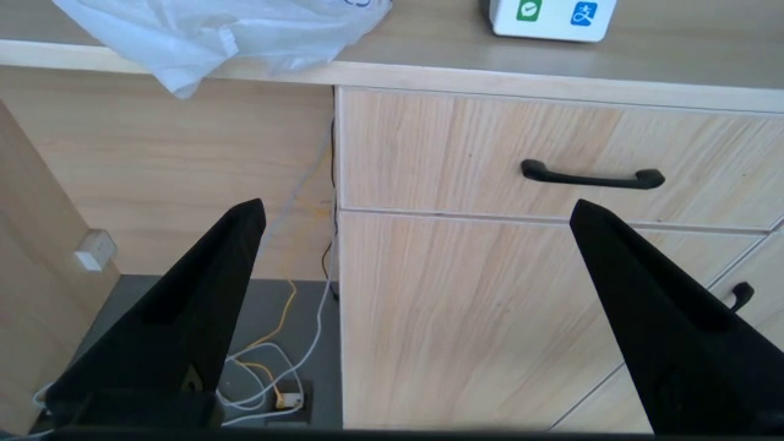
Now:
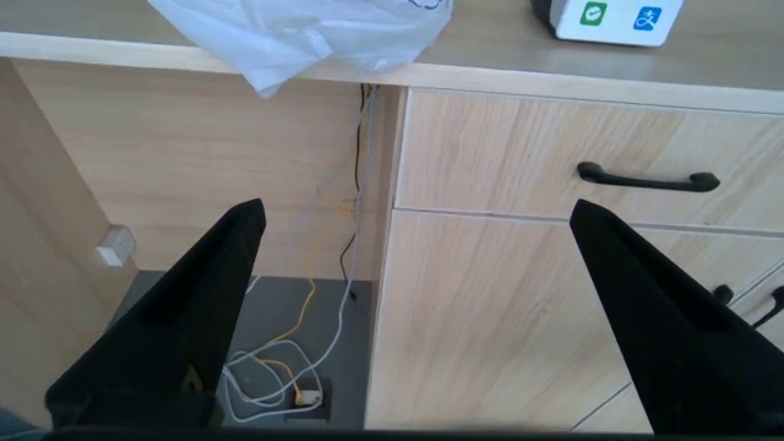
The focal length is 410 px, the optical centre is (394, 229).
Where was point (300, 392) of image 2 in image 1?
[281, 395]
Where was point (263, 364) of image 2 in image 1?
[245, 367]
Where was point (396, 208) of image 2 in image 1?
[342, 209]
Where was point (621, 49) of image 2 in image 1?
[561, 45]
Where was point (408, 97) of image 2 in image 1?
[339, 96]
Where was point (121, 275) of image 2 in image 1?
[101, 279]
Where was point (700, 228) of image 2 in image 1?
[653, 225]
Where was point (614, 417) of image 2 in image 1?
[589, 416]
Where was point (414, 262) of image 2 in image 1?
[369, 263]
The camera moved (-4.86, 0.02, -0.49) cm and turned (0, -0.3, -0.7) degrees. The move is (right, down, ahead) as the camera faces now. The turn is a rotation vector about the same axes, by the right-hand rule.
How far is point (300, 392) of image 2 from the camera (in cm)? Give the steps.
Match in image 1: (281, 395)
Lens distortion: small
Corrected for the turn = (281, 395) rotated by (0, 0.3, 0.7) degrees = (281, 393)
Shift in x = 281 − 300 = -19 px
Pixels from centre = 281 − 394 = -113 px
Depth = (focal length × move right − pixels from centre × move ahead) / shift = (410 × (-4.86) − (-113) × (-0.49)) / (-19) = (-1992.6 − 55.37) / (-19) = -2047.97 / (-19) = 107.8 cm
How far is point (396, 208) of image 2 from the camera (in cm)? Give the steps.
Match in image 1: (342, 209)
Lens distortion: small
Corrected for the turn = (342, 209) rotated by (0, 0.3, 0.7) degrees = (344, 208)
Shift in x = 344 − 396 = -52 px
Pixels from centre = 344 − 394 = -50 px
Depth = (focal length × move right − pixels from centre × move ahead) / shift = (410 × (-4.86) − (-50) × (-0.49)) / (-52) = (-1992.6 − 24.5) / (-52) = -2017.1 / (-52) = 38.8 cm
